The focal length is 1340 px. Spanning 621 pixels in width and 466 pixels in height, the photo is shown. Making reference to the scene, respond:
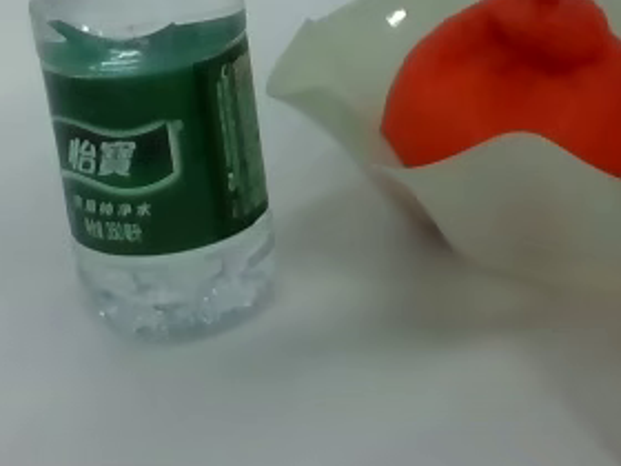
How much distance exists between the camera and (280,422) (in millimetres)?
351

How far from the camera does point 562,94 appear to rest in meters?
0.41

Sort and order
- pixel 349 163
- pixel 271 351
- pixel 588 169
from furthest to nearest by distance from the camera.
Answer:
pixel 349 163 > pixel 271 351 > pixel 588 169

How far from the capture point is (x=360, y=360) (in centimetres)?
37.5

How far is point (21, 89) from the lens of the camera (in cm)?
62.8

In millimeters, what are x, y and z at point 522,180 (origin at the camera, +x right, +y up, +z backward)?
(55, 14, -353)

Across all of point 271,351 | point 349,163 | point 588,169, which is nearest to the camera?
point 588,169

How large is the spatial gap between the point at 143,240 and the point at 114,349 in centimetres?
3.6

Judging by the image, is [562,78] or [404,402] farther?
[562,78]

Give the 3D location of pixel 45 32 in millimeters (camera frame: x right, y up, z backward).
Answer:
(-73, 55, -366)

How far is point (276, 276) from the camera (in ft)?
1.40

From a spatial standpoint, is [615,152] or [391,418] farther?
[615,152]

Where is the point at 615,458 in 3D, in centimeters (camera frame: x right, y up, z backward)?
(7.1, -5.2, -32.2)

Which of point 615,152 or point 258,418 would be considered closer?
point 258,418

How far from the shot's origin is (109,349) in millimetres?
396

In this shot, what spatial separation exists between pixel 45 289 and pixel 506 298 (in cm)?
14.8

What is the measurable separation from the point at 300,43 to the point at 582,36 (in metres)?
0.10

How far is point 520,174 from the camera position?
1.151ft

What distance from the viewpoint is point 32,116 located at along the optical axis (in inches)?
23.34

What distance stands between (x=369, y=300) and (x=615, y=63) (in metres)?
0.11

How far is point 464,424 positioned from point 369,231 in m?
0.12

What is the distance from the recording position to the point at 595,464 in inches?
12.61

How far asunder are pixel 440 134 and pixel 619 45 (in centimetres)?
6.8
